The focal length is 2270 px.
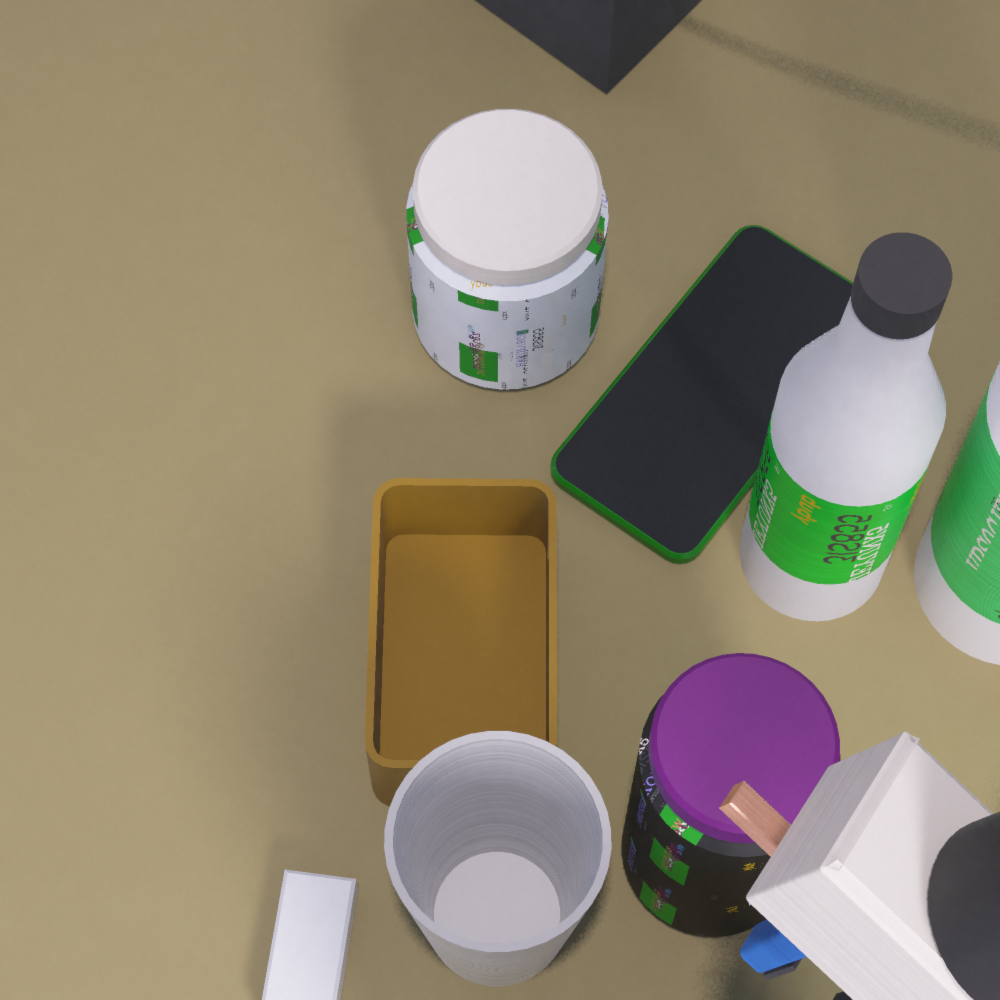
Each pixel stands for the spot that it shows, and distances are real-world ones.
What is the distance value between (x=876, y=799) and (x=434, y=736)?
0.354m

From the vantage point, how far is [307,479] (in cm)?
94.8

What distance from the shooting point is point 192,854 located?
34.72 inches

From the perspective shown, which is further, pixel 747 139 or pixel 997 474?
pixel 747 139

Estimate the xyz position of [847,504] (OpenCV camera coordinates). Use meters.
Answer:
(0.125, 0.002, 0.817)

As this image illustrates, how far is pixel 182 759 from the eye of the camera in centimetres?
89.8

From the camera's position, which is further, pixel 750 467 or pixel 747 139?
pixel 747 139

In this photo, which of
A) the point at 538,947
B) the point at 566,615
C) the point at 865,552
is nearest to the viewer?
the point at 538,947

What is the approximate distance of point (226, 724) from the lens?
0.904 m

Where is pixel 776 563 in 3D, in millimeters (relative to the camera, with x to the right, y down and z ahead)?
(108, 25, 888)

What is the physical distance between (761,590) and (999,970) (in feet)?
1.275

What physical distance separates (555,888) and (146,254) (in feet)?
1.095

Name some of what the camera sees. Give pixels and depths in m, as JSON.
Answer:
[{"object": "jar", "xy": [506, 248], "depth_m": 0.876}, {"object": "cup", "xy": [497, 852], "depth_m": 0.879}]

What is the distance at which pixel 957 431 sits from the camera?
0.958 metres

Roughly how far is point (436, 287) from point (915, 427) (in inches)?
8.43

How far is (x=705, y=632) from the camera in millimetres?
921

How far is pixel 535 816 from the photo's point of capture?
839 millimetres

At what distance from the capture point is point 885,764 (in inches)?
22.58
